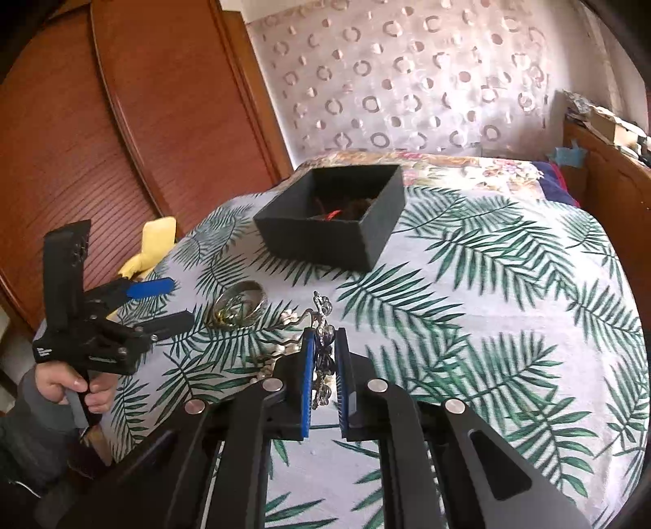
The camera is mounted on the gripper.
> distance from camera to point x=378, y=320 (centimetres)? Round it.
19 cm.
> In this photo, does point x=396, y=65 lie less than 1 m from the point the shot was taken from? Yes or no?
No.
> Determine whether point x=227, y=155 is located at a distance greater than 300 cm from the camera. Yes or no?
No.
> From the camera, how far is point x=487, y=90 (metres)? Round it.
1.15 m.
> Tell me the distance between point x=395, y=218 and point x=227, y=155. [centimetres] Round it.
111 cm.
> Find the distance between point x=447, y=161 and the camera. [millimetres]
1077 mm.
